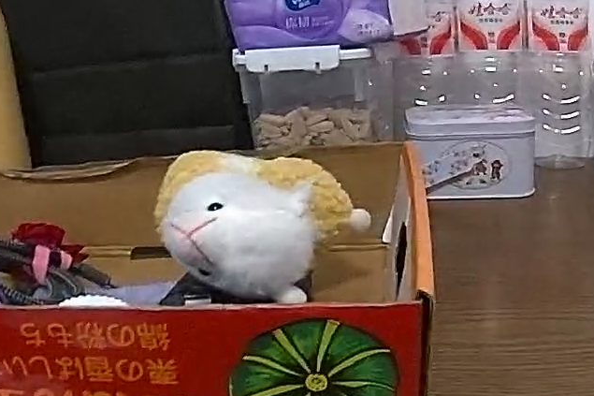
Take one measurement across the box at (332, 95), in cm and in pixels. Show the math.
Physical size ≈ 12.0 cm
Edge pixels: (245, 101), (392, 91)
Size in pixels = sqrt((392 - 245)^2 + (101 - 91)^2) = 147 px
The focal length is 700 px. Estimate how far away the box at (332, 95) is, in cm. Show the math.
Depth = focal length * physical size / size in pixels = 700 * 12.0 / 147 = 57.1 cm
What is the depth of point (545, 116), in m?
0.55
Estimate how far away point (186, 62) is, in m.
0.56
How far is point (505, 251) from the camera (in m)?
0.41
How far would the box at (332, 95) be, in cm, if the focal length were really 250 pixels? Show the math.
Depth = focal length * physical size / size in pixels = 250 * 12.0 / 147 = 20.4 cm
